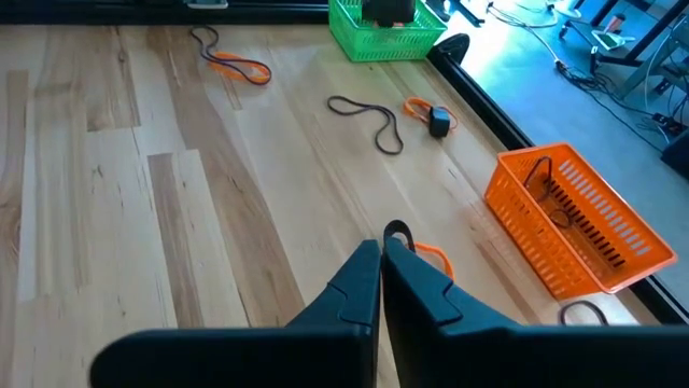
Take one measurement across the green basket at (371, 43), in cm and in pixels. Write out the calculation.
Physical span ≈ 16.1 cm
Edges: (332, 30), (445, 30)
Span in the image = 445 - 332 = 113 px
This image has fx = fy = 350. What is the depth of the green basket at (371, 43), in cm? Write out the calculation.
Distance from the camera = focal length × physical span / span in the image = 350 × 16.1 / 113 = 49.9 cm
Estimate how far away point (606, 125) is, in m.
2.31
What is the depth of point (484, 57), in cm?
251.8
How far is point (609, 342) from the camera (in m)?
0.03
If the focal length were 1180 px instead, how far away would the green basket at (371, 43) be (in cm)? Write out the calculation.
Distance from the camera = focal length × physical span / span in the image = 1180 × 16.1 / 113 = 168.1 cm
